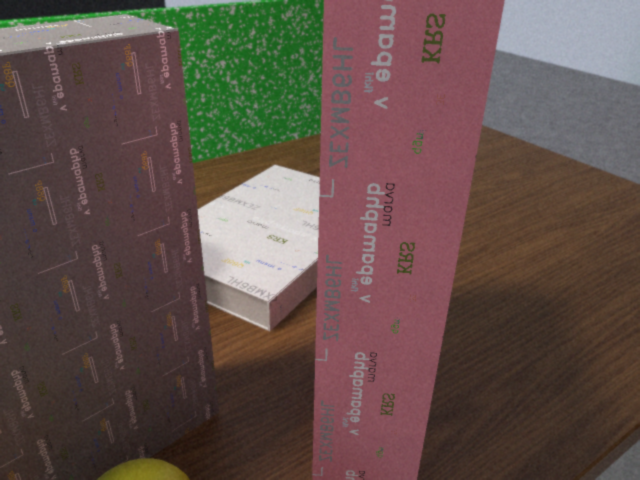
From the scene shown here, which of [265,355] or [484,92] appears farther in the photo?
[265,355]

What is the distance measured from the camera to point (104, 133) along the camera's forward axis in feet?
0.85

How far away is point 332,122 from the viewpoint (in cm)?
19.0

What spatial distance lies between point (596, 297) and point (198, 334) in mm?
393

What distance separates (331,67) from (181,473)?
238mm

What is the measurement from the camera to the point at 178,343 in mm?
349

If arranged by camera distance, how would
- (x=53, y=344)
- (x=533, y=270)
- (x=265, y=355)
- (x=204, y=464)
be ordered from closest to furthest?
1. (x=53, y=344)
2. (x=204, y=464)
3. (x=265, y=355)
4. (x=533, y=270)

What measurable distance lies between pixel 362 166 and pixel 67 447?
25.0 centimetres

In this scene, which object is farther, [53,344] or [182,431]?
[182,431]

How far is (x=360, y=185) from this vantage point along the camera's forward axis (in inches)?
7.93

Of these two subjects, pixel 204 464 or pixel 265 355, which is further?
pixel 265 355

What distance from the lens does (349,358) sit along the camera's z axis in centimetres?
24.6

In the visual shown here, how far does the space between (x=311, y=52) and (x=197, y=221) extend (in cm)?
74.5

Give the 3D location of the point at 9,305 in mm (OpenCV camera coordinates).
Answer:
(-147, 31, 261)

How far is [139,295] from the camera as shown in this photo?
0.31 m

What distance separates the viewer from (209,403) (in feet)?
1.30

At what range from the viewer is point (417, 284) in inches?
8.74

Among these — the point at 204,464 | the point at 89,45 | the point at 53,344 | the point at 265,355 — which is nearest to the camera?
the point at 89,45

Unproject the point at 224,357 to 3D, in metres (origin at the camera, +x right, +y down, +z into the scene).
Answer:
(-0.079, 0.097, 0.457)

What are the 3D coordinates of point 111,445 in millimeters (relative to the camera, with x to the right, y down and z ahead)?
(-130, 128, 343)

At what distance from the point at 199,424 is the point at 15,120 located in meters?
0.25

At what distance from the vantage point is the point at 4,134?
0.755 ft

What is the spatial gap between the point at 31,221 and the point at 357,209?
0.15 meters
